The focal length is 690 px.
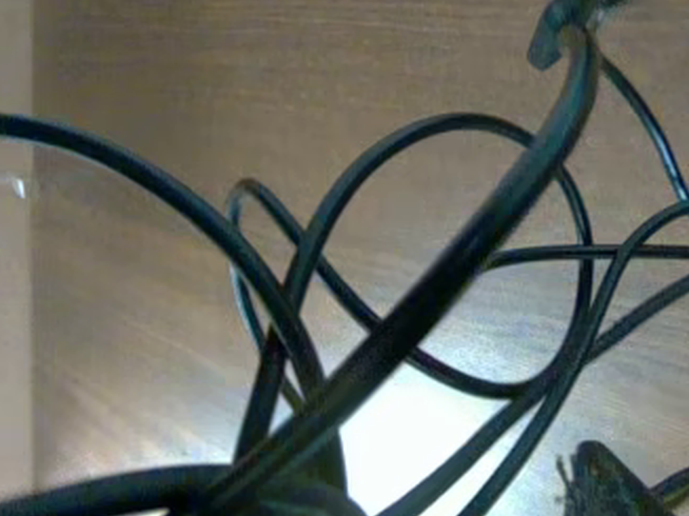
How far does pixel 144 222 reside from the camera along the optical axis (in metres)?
0.657

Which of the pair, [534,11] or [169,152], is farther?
[169,152]

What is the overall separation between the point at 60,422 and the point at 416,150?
60.1 cm

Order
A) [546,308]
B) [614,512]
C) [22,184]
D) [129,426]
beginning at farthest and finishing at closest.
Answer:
[22,184] > [129,426] > [546,308] > [614,512]

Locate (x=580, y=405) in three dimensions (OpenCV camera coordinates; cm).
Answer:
(12.4, 7.7, 34.7)

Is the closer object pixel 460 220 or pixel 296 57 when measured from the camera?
pixel 460 220

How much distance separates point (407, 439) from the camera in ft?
1.446

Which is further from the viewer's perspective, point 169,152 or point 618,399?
point 169,152

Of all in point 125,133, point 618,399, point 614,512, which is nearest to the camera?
point 614,512

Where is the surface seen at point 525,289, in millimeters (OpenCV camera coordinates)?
(99, 17, 364)

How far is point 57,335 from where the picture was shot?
816 mm

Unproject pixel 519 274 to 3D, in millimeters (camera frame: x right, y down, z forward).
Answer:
(97, 9, 366)

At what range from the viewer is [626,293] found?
0.321 m

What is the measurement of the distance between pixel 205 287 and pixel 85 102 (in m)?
0.263

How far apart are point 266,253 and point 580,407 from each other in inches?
10.55

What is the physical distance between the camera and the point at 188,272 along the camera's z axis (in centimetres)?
61.1

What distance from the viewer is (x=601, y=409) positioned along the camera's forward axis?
1.111 feet

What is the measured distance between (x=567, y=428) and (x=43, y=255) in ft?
2.158

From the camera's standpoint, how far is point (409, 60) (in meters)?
0.409

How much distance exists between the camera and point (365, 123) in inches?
17.36

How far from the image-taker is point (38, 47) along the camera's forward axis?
789mm

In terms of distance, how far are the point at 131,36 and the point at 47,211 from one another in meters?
0.254

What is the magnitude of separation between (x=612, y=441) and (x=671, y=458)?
3.1 centimetres
